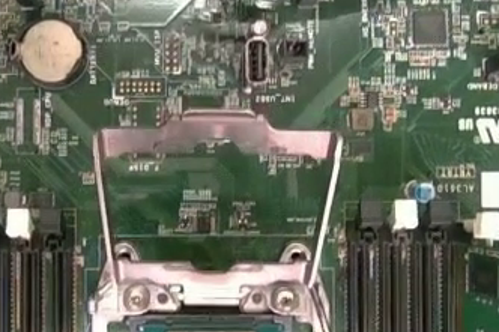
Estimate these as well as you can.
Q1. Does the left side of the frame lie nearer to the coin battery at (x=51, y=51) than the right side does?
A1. Yes

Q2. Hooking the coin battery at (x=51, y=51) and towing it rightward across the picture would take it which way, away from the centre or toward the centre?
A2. Toward the centre

